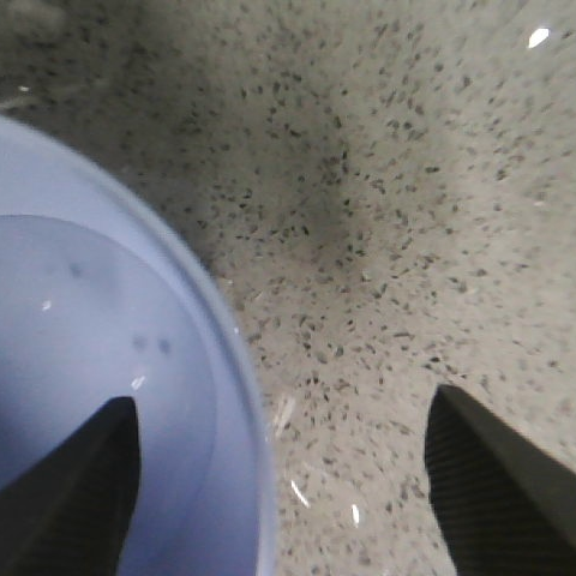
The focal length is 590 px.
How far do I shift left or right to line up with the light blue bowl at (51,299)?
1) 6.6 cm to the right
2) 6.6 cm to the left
2
